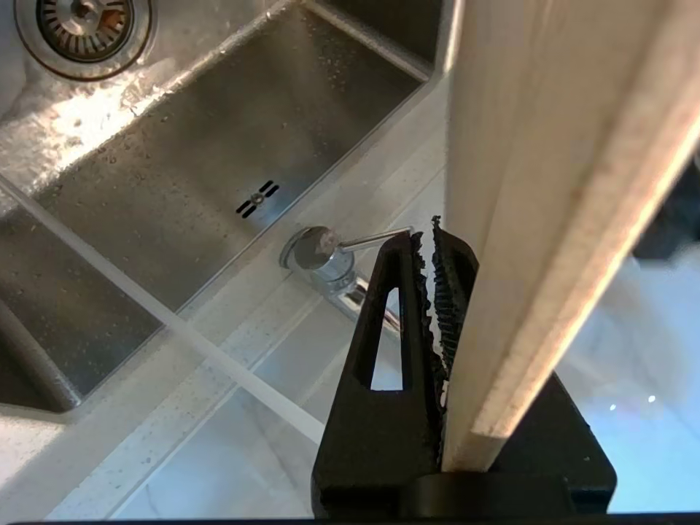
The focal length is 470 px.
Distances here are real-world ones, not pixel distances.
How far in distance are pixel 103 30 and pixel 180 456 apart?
16.24 inches

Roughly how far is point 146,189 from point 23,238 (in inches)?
4.78

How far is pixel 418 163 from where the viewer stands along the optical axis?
60.0 cm

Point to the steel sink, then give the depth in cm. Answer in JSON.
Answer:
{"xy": [171, 168], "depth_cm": 49.7}

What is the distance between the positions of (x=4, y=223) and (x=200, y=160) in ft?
0.637

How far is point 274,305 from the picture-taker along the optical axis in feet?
1.727

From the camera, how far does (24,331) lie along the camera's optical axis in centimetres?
43.8

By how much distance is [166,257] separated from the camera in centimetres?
46.4

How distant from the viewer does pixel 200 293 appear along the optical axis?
45.1 cm

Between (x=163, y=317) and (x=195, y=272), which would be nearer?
(x=163, y=317)

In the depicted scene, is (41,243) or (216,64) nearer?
(41,243)

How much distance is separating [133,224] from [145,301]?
0.594 ft

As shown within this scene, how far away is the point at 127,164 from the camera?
19.59 inches

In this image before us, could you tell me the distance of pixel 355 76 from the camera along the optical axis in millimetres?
541

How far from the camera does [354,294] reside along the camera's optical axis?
18.51 inches

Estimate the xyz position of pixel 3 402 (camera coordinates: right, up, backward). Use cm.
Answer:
(-24.2, -9.8, -34.5)

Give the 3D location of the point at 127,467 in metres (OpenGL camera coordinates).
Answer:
(-0.219, -0.201, -0.476)
